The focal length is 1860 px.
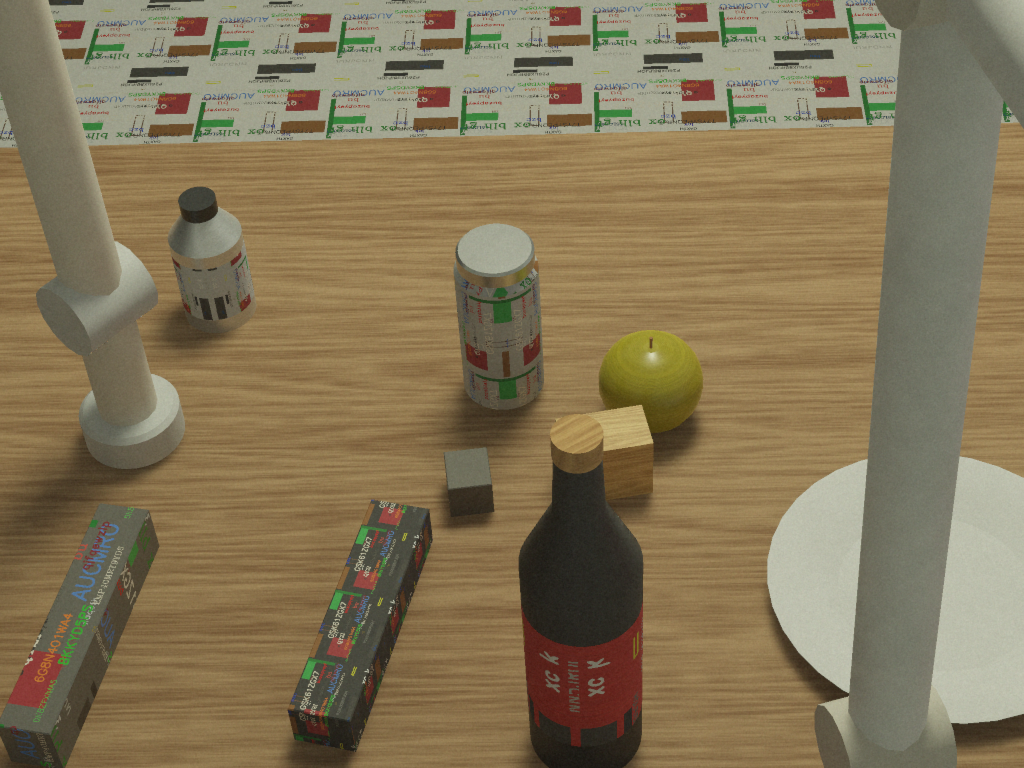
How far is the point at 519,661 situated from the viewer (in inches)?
51.34

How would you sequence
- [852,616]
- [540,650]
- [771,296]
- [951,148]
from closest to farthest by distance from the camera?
[951,148], [540,650], [852,616], [771,296]

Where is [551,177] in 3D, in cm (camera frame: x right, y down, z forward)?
(3.5, -18.5, 166.6)

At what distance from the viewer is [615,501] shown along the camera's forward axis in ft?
4.597

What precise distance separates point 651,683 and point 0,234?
74.1 cm

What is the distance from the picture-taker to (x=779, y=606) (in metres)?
1.305

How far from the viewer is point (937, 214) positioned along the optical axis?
79.2 cm

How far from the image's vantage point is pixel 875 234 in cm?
159.4

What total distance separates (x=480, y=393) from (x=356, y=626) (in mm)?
250

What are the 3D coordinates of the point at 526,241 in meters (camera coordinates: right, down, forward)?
(0.011, -0.106, 1.387)

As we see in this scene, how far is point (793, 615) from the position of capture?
1.302 m

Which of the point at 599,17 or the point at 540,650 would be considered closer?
the point at 540,650

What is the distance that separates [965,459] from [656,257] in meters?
0.335

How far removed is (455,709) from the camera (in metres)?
1.279

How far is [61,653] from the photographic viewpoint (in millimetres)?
1273

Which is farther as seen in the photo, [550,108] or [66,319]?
[550,108]

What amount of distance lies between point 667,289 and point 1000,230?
0.294 metres
